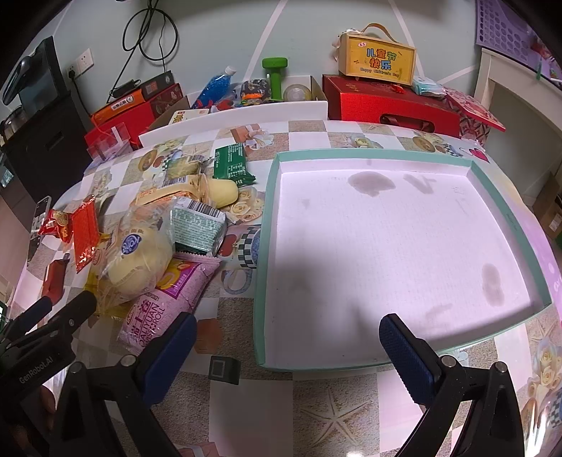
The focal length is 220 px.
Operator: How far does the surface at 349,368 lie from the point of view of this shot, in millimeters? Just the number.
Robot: 118
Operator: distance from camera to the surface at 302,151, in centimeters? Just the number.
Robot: 25.7
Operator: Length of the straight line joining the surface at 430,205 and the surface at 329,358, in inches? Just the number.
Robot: 7.9
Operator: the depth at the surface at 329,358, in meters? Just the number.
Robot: 0.134
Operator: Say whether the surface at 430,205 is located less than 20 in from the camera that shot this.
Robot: Yep.
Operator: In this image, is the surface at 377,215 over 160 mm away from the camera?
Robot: Yep.
